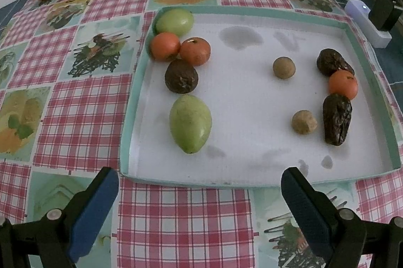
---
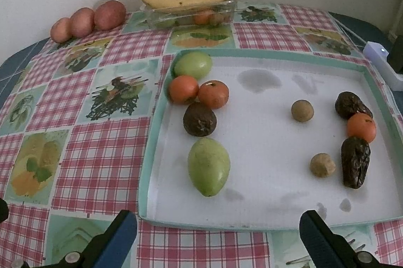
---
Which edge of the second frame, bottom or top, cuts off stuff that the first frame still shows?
Bottom
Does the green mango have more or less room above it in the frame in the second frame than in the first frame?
More
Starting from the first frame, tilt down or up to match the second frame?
Up
